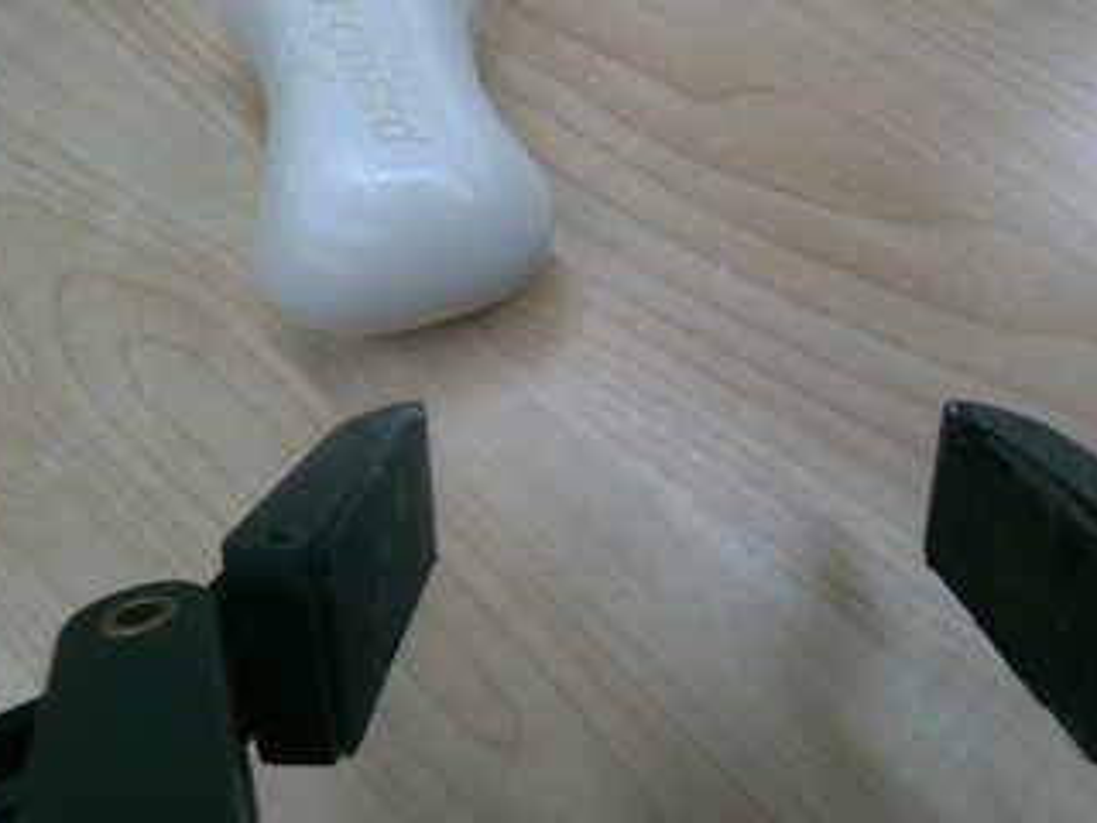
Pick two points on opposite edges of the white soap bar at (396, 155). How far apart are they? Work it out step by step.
Real size ≈ 4.2 cm
Endpoints: (265, 171), (517, 142)
Size in pixels = sqrt((517 - 265)^2 + (171 - 142)^2) = 254 px
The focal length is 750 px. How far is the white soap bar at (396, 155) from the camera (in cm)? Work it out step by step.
Distance = focal length * real size / size in pixels = 750 * 4.2 / 254 = 12.4 cm
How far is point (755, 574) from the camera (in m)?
0.122
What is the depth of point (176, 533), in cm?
12.6
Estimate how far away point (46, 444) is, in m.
0.132
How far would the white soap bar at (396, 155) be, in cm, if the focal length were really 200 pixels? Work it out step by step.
Distance = focal length * real size / size in pixels = 200 * 4.2 / 254 = 3.3 cm
